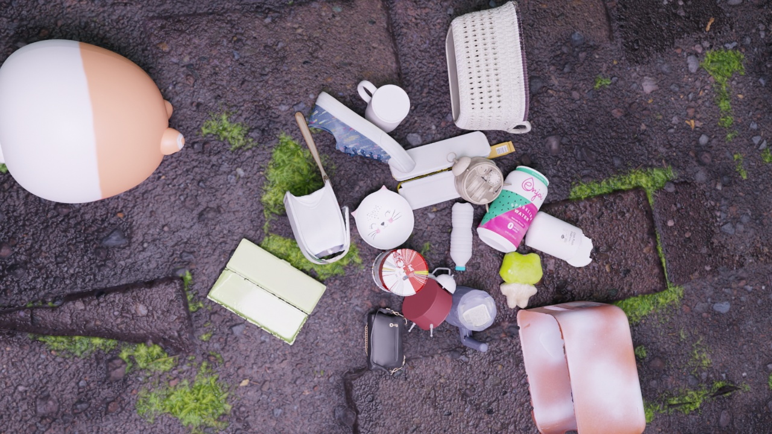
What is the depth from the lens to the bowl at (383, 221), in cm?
109.5
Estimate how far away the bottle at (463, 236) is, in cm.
112.6
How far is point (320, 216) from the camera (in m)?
0.952
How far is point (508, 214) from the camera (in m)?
1.082
